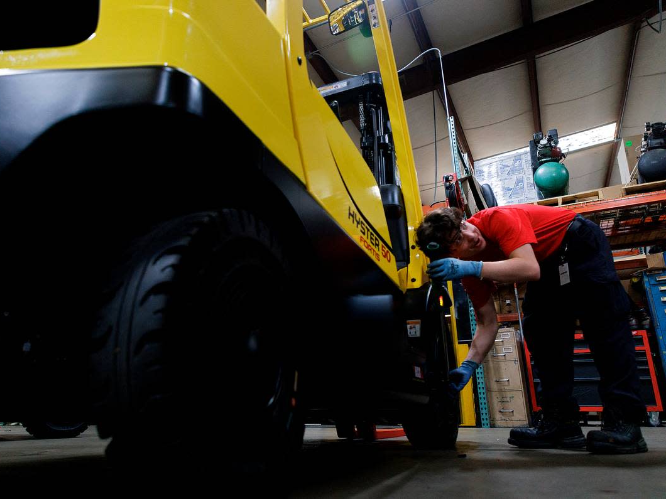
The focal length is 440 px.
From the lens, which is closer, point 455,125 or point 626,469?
point 626,469

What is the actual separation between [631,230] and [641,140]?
129 centimetres

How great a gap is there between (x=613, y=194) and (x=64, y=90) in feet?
16.8

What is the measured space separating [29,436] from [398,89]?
4.53 m

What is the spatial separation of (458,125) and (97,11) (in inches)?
321

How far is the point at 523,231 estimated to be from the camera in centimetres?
202

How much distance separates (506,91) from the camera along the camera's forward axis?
7373mm

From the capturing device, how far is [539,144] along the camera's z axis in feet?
17.6

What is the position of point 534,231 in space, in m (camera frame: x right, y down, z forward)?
(1.04, -0.09, 2.26)

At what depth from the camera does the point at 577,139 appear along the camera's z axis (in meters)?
9.11

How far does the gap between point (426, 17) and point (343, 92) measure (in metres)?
4.29

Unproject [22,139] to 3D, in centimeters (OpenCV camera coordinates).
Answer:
(-46, -16, 64)

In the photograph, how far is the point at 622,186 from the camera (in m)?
4.55

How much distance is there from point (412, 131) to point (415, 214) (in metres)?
5.92

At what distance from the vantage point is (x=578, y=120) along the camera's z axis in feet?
27.6

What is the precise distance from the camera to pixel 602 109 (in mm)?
8114

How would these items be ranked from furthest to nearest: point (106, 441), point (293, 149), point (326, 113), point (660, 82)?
point (660, 82) → point (106, 441) → point (326, 113) → point (293, 149)

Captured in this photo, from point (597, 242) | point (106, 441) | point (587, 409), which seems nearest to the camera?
point (597, 242)

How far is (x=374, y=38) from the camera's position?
2269 mm

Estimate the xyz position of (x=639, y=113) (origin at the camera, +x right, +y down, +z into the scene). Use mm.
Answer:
(5791, -2573, 8261)

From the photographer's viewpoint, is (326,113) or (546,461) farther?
(546,461)

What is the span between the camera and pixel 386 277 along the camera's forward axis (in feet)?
5.64

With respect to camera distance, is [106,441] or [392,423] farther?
[106,441]
